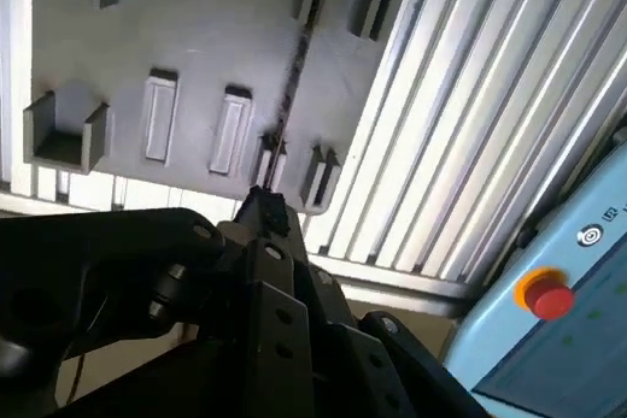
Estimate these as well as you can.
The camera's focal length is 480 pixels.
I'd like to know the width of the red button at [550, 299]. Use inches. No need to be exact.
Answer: Roughly 1 in
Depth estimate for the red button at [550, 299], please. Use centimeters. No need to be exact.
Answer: Roughly 33 cm
